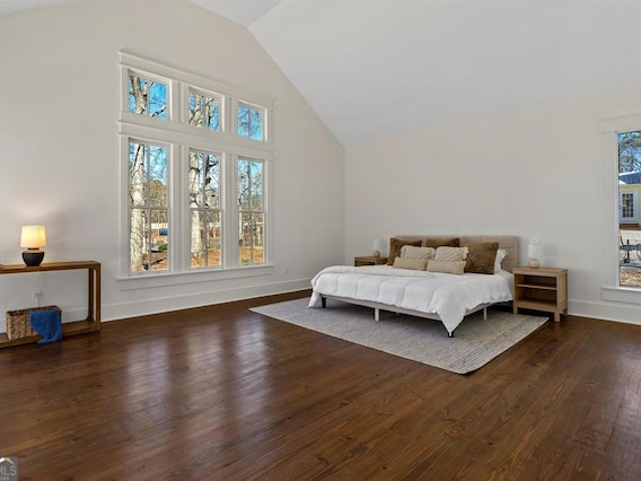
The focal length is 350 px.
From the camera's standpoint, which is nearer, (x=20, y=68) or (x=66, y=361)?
(x=66, y=361)

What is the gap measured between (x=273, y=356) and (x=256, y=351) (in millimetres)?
204

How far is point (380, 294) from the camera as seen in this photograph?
421cm

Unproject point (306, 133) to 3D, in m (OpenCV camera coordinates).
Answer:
(-0.28, -2.04, 6.78)

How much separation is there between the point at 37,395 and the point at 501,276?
196 inches

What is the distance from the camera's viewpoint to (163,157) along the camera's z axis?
192 inches

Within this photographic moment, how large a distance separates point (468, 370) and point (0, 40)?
5498mm

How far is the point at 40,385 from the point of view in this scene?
250 cm

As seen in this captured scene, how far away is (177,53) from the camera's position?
490 cm

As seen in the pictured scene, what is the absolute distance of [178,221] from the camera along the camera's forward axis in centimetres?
496

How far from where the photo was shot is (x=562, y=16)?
3.91 metres

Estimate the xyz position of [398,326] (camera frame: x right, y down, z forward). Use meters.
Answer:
(0.90, 1.00, 4.12)

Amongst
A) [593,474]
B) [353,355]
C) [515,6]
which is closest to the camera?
[593,474]

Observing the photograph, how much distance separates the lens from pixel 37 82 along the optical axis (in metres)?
3.76

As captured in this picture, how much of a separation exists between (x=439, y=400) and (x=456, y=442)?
48 centimetres

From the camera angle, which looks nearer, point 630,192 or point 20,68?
point 20,68

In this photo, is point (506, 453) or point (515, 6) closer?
point (506, 453)

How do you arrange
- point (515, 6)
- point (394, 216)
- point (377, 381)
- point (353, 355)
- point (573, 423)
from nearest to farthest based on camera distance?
point (573, 423), point (377, 381), point (353, 355), point (515, 6), point (394, 216)

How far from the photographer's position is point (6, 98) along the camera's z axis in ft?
11.7

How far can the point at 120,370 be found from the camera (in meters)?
2.79

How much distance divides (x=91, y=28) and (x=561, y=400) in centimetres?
587

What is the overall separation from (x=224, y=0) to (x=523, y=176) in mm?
4976

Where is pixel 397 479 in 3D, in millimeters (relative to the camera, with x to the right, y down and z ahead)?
(342, 1063, 1589)
